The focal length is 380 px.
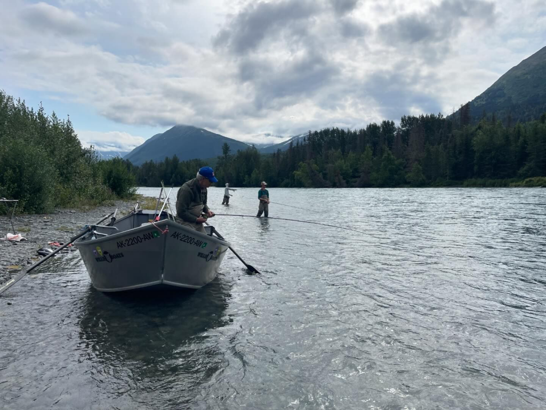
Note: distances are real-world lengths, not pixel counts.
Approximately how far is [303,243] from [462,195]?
52.6 meters

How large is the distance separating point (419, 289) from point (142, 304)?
7.45 meters

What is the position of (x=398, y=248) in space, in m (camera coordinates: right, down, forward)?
(5.62, 1.95, 17.25)

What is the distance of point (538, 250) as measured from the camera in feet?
53.6

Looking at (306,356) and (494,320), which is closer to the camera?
(306,356)

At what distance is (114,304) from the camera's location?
9523 mm

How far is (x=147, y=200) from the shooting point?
5531 cm

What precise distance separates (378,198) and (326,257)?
160 feet

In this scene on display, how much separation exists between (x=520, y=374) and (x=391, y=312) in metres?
3.07

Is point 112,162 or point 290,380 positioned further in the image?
point 112,162

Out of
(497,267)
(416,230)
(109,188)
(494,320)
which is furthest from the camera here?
(109,188)

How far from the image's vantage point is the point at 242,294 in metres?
10.6

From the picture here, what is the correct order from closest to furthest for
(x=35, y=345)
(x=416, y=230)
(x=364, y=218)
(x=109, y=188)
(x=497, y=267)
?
(x=35, y=345), (x=497, y=267), (x=416, y=230), (x=364, y=218), (x=109, y=188)

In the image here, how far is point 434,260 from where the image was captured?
575 inches

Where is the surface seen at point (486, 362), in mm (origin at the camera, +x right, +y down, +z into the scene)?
(3651, 2694, 6562)

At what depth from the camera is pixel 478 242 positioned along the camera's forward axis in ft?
61.0

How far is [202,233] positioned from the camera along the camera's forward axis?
9688 millimetres

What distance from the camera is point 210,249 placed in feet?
33.2

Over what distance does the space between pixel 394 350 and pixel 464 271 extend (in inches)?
279

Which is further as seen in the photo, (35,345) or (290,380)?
(35,345)

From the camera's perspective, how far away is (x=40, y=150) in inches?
1172

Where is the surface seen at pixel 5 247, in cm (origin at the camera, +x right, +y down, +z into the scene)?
(-1055, 167, 1515)

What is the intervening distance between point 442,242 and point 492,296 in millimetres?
8927
